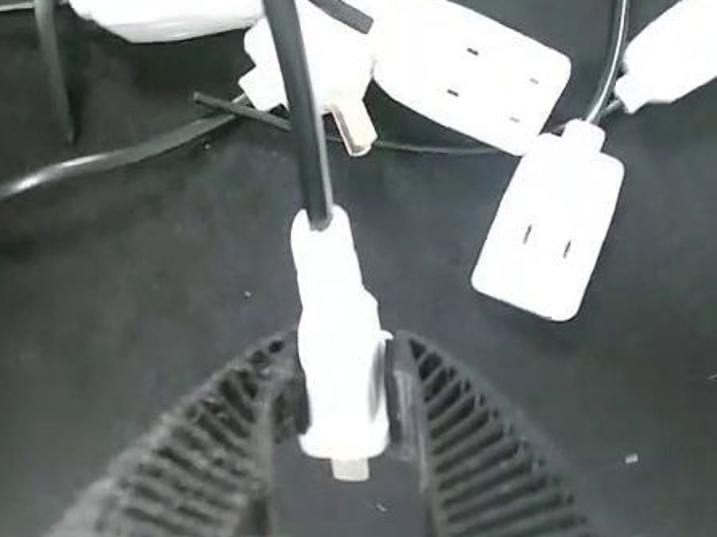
Next: depth of point (598, 467) minus depth of the white plug at (335, 274). [inches] Just the number. Answer: 4.0
Depth estimate for the broader outlet block at (473, 71), please. [inches] Just the number. Answer: 7.8
depth of the two-slot socket at (550, 227)
[inches] Just the number. Answer: 7.8
How far from the camera would you say point (182, 335) is, in inches? Just the number. Answer: 8.7
Find the distance between point (386, 290) and the two-slot socket at (550, 227). [inches] Just the number. Answer: 2.1
Could you estimate how far point (195, 69) is from the camera, in inches? Just the number. Answer: 8.6
